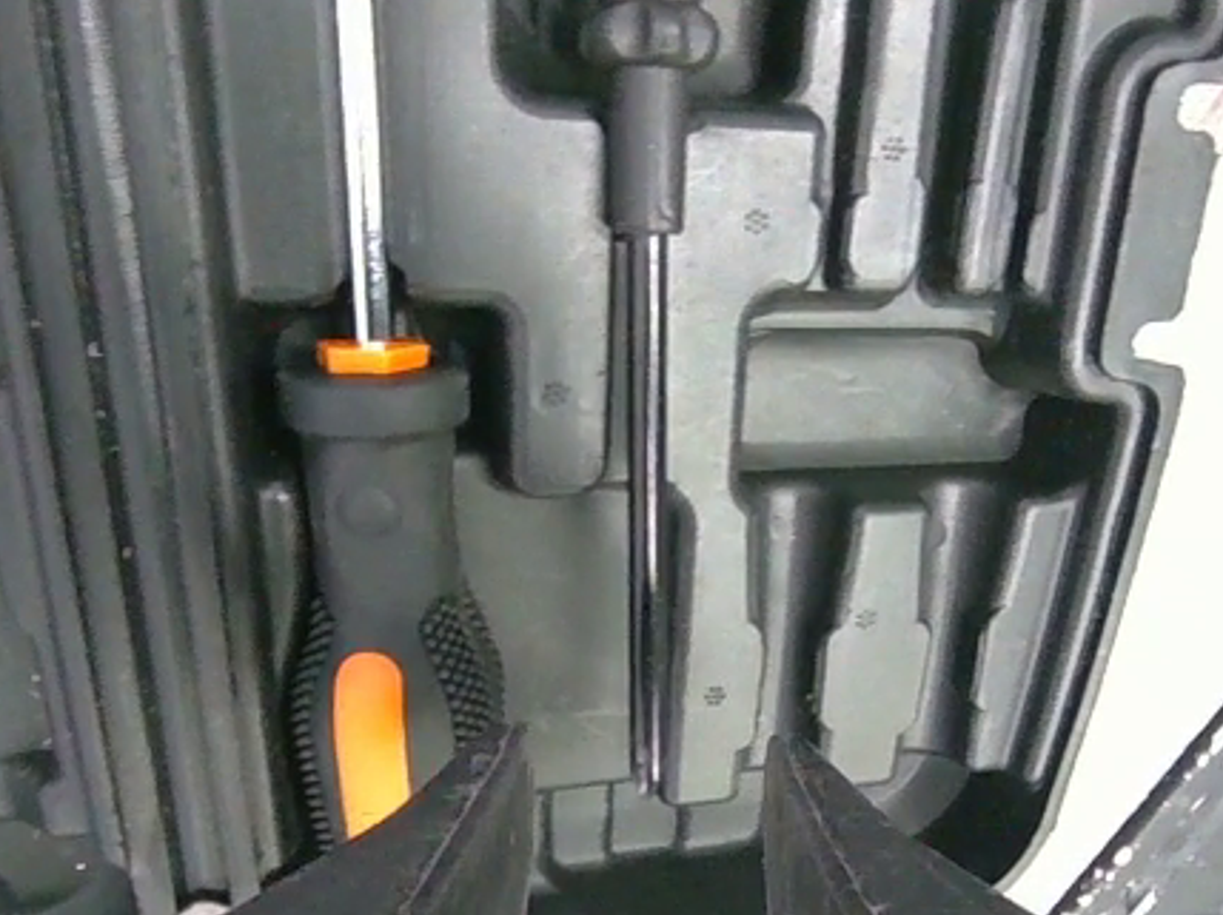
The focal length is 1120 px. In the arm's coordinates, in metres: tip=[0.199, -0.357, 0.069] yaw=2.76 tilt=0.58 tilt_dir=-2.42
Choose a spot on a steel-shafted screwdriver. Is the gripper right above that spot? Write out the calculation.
Steel-shafted screwdriver: at (648, 35)
Spot straight below the gripper: (582, 648)
Gap right in the image ~ 0.007 m
Gap up in the image ~ 0.088 m
Image right, in the arm's axes = (cos(yaw), sin(yaw)) = (cos(2.76), sin(2.76)) = (-0.928, 0.372)
Image up, in the arm's axes = (-sin(yaw), cos(yaw)) = (-0.372, -0.928)
Move = gap right * image right + gap up * image up = 0.007 * (-0.928, 0.372) + 0.088 * (-0.372, -0.928) = (-0.039, -0.079) m
Goal = tip + move = (0.199, -0.357) + (-0.039, -0.079) = (0.160, -0.436) m
Distance to move = sqrt((-0.039)**2 + (-0.079)**2) = 0.088 m
Lined up (within 0.02 m)? 0.088 >= 0.02, so no
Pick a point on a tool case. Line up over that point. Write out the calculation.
Tool case: at (47, 226)
Spot straight below the gripper: (582, 648)
Gap right in the image ~ -0.065 m
Gap up in the image ~ 0.065 m
Image right, in the arm's axes = (cos(yaw), sin(yaw)) = (cos(2.76), sin(2.76)) = (-0.928, 0.372)
Image up, in the arm's axes = (-sin(yaw), cos(yaw)) = (-0.372, -0.928)
Move = gap right * image right + gap up * image up = -0.065 * (-0.928, 0.372) + 0.065 * (-0.372, -0.928) = (0.036, -0.085) m
Goal = tip + move = (0.199, -0.357) + (0.036, -0.085) = (0.235, -0.442) m
Distance to move = sqrt(0.036**2 + (-0.085)**2) = 0.092 m
Lined up before the move (within 0.02 m)? 0.092 >= 0.02, so no
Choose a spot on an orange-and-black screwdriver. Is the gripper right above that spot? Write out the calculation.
Orange-and-black screwdriver: at (403, 662)
Spot straight below the gripper: (582, 648)
Gap right in the image ~ -0.029 m
Gap up in the image ~ 0.007 m
Image right, in the arm's axes = (cos(yaw), sin(yaw)) = (cos(2.76), sin(2.76)) = (-0.928, 0.372)
Image up, in the arm's axes = (-sin(yaw), cos(yaw)) = (-0.372, -0.928)
Move = gap right * image right + gap up * image up = -0.029 * (-0.928, 0.372) + 0.007 * (-0.372, -0.928) = (0.024, -0.017) m
Goal = tip + move = (0.199, -0.357) + (0.024, -0.017) = (0.223, -0.374) m
Distance to move = sqrt(0.024**2 + (-0.017)**2) = 0.029 m
Lined up (within 0.02 m)? 0.029 >= 0.02, so no
